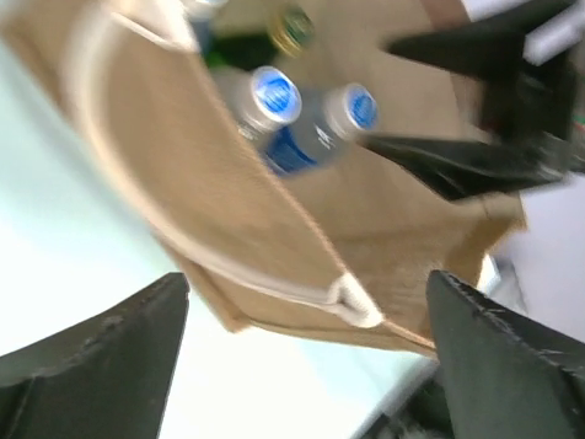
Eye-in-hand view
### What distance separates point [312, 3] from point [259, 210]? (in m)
~0.209 m

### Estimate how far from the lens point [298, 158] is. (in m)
Around 0.363 m.

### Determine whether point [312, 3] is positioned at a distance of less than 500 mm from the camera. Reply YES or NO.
YES.

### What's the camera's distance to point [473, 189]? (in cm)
About 30.1 cm from the camera.

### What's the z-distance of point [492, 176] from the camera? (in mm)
Roughly 265 mm.

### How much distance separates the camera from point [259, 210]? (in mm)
I'd say 263 mm.

